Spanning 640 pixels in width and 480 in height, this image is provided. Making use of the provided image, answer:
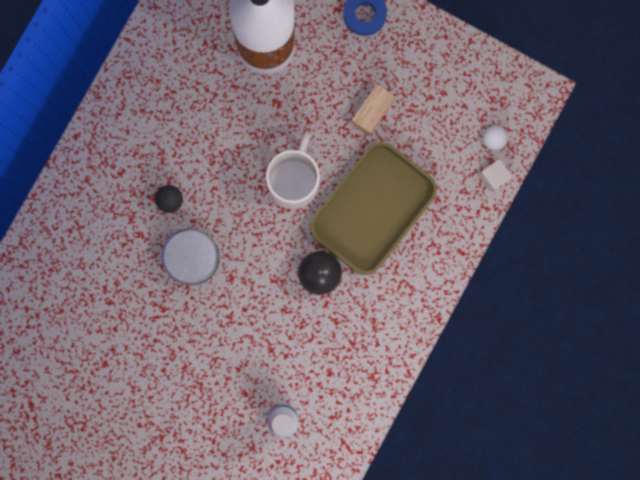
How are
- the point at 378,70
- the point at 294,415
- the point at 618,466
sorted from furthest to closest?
the point at 618,466, the point at 378,70, the point at 294,415

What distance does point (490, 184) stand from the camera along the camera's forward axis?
5.981 ft

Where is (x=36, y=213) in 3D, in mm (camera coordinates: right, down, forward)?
(-432, -40, 1839)

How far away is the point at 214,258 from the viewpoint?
71.04 inches

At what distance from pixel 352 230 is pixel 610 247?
1003 mm

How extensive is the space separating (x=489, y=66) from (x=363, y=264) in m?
0.364

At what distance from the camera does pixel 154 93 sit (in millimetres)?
1855

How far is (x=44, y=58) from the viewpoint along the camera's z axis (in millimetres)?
1783

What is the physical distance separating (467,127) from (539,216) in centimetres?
84.5

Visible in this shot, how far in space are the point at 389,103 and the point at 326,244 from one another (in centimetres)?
23.4

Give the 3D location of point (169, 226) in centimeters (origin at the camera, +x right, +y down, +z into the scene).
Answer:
(-22.9, -2.1, 184.2)

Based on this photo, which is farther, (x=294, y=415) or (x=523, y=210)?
(x=523, y=210)

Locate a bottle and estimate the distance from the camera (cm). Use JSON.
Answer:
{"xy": [283, 421], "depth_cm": 171.3}

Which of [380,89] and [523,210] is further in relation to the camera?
[523,210]

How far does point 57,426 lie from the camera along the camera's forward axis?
71.57 inches

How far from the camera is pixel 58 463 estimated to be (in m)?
1.814

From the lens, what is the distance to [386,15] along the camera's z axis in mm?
1851

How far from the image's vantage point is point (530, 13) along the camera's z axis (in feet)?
8.816
